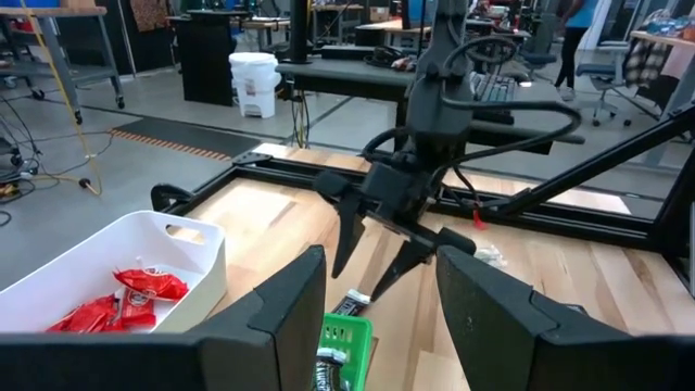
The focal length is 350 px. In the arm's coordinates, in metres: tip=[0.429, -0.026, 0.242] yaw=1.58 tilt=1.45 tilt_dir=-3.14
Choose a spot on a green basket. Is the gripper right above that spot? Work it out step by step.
Green basket: pixel (345, 331)
Where the gripper would land: below the image
Gap right in the image ≈ -0.004 m
Gap up in the image ≈ 0.150 m
Image right, in the arm's axes = (cos(yaw), sin(yaw)) = (cos(1.58), sin(1.58)) = (-0.009, 1.000)
Image up, in the arm's axes = (-sin(yaw), cos(yaw)) = (-1.000, -0.009)
Move = gap right · image right + gap up · image up = -0.004 · (-0.009, 1.000) + 0.150 · (-1.000, -0.009) = (-0.150, -0.005) m
New position = tip + move = (0.429, -0.026) + (-0.150, -0.005) = (0.279, -0.031) m
Length of the move = √((-0.150)² + (-0.005)²) = 0.150 m
Lined up (within 0.02 m)? 0.150 ≥ 0.02, so no
